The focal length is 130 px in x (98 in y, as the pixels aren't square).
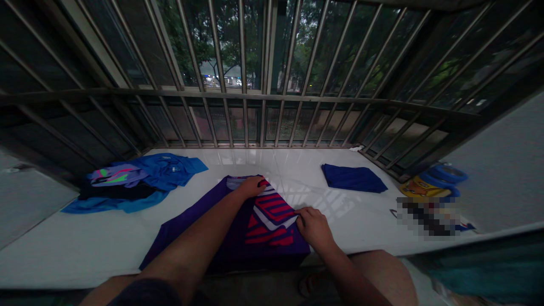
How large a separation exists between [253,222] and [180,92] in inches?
31.65

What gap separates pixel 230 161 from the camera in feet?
3.350

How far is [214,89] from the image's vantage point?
25.66 inches

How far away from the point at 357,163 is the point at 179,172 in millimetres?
1077

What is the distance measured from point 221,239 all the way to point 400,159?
95.7 centimetres

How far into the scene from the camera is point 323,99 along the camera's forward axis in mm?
697

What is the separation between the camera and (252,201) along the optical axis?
0.539m

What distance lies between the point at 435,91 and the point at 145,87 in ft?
4.275

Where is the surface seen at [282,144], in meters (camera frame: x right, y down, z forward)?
(0.104, -0.040, 0.951)

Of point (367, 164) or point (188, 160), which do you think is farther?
point (367, 164)

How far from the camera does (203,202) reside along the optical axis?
1.684ft

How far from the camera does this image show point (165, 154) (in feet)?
2.258

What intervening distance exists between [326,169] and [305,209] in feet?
1.096

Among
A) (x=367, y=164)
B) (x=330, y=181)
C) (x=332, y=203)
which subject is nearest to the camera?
(x=330, y=181)

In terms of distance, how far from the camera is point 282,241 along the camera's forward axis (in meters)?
0.408

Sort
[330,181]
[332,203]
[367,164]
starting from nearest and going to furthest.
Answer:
[330,181], [367,164], [332,203]

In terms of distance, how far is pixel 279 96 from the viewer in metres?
0.660

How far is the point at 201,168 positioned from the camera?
0.715 m

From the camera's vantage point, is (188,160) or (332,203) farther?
(332,203)

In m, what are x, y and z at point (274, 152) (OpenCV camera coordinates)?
(0.047, 0.038, 0.987)

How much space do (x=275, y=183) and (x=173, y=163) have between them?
33.11 inches

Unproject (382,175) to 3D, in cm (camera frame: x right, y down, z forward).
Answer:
(66.3, 20.1, 76.6)
